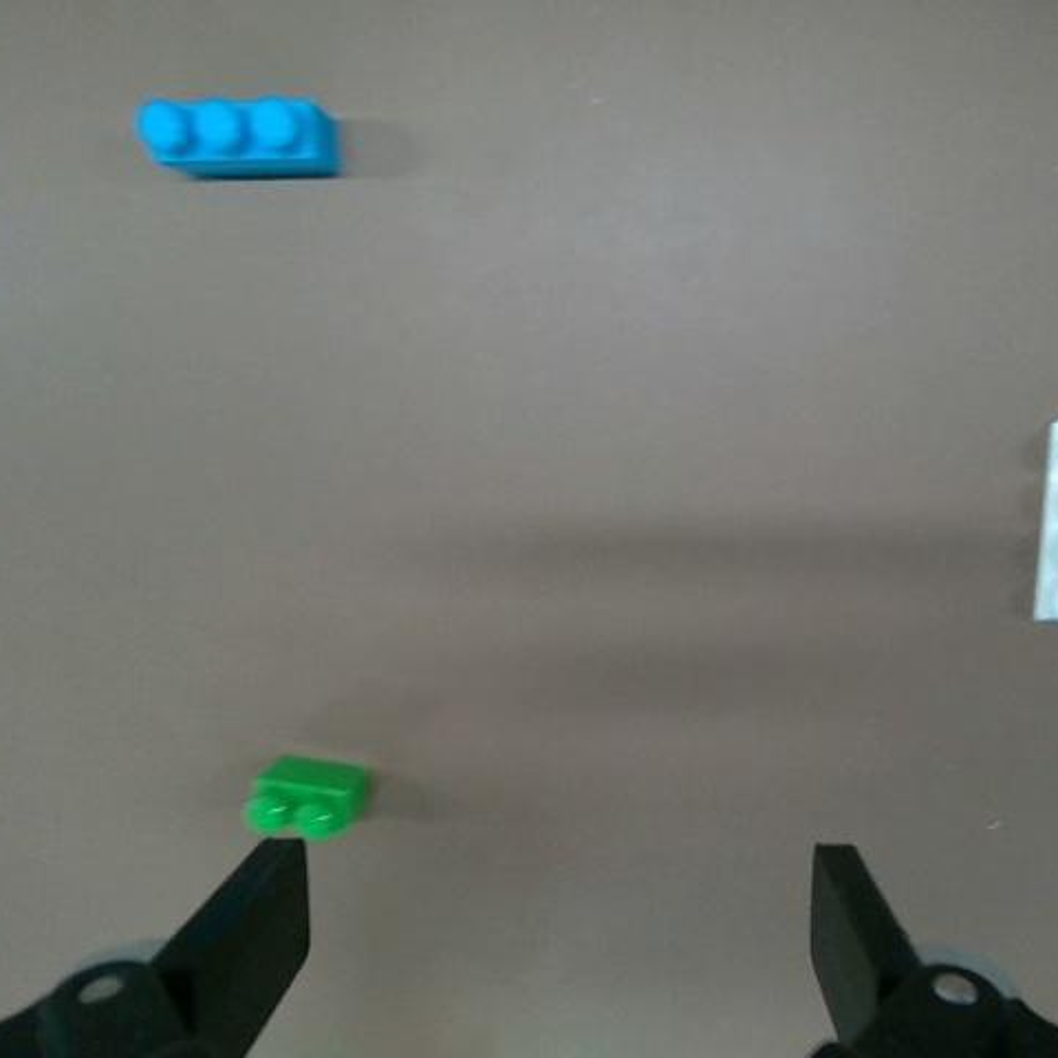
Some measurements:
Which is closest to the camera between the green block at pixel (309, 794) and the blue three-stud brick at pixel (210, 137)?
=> blue three-stud brick
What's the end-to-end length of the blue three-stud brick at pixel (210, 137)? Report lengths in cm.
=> 10.3
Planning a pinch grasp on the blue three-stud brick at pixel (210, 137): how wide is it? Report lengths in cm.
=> 4.6
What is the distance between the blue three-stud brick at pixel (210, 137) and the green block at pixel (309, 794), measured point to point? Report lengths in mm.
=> 400
